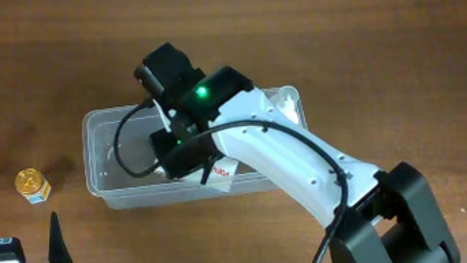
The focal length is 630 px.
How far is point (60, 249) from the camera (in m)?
0.71
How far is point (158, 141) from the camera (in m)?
0.80
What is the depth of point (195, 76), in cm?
70.0
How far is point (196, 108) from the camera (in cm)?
62.2
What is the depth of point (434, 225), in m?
0.52
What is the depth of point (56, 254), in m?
0.71
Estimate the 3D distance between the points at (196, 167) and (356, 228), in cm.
34.3
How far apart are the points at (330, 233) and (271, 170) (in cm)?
10.8
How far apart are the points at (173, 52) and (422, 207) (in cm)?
32.8
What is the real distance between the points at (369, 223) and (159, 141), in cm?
37.1
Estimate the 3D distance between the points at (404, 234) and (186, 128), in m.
0.23
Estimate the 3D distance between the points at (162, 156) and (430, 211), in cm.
37.6
